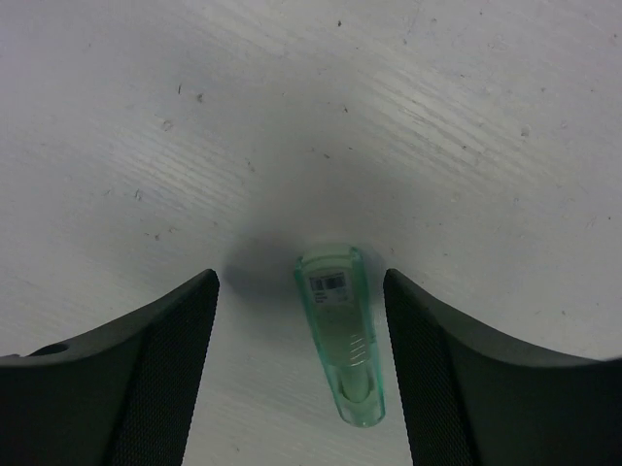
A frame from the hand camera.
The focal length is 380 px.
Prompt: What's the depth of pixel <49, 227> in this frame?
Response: About 0.156 meters

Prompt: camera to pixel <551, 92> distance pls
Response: About 0.130 meters

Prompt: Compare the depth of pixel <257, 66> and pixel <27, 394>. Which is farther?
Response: Pixel <257, 66>

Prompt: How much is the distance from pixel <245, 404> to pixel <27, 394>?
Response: About 0.139 meters

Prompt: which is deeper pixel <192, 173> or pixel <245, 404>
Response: Pixel <245, 404>

